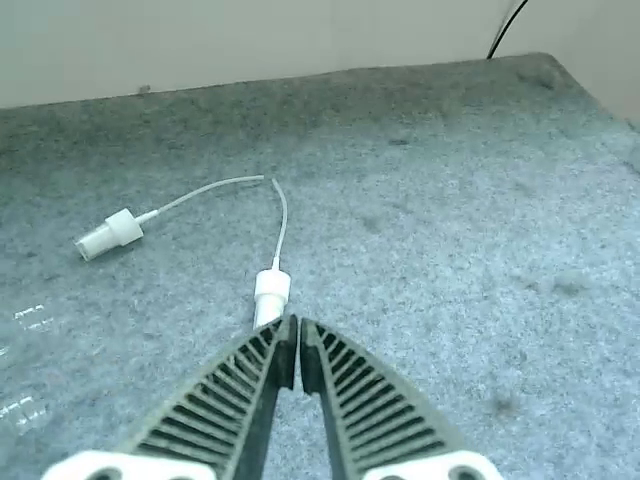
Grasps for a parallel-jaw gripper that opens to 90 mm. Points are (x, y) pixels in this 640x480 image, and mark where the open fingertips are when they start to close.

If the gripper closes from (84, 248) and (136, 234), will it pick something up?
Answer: No

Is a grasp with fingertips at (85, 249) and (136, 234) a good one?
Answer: No

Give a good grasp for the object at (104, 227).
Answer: [[42, 251], [176, 232]]

